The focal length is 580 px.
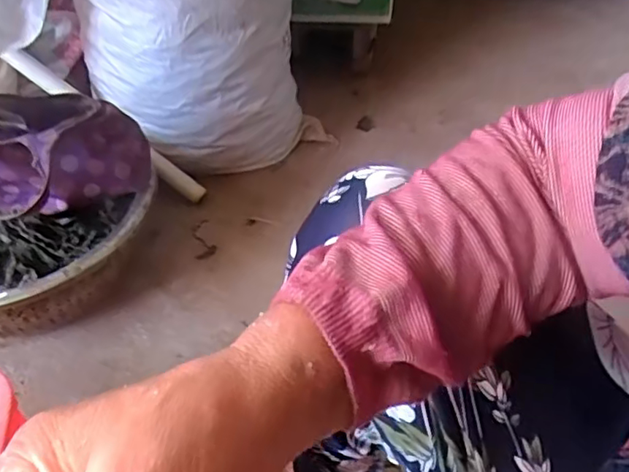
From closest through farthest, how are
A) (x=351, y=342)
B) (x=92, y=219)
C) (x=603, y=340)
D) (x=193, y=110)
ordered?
(x=351, y=342) < (x=603, y=340) < (x=92, y=219) < (x=193, y=110)

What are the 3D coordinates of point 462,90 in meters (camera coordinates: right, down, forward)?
(0.330, -0.325, 1.316)

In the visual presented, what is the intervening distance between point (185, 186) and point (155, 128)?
4.50 inches

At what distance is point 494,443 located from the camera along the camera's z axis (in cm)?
32.9

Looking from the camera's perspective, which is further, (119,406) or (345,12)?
(345,12)

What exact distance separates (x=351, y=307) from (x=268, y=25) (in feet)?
2.812

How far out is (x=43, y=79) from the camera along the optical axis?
38.01 inches

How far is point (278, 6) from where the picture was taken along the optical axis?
100.5 centimetres

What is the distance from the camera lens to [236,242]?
0.968m

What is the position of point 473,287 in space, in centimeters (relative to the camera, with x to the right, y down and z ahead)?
(6.6, 2.1, 24.4)

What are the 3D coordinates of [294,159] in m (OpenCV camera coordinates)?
(-0.041, -0.156, 1.176)

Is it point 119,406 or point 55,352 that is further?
point 55,352

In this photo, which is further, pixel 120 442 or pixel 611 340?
pixel 611 340

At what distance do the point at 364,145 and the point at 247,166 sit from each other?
0.248 meters

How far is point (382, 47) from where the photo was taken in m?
1.355

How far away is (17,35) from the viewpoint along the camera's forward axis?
0.917 metres

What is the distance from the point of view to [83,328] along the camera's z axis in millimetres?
832

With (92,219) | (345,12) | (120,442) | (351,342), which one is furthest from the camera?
(345,12)

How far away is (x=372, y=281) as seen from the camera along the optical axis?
0.723 ft

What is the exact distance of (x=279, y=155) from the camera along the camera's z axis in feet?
3.824

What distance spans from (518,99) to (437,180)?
3.814 feet

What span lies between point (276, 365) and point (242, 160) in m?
0.923

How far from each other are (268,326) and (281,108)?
3.032 ft
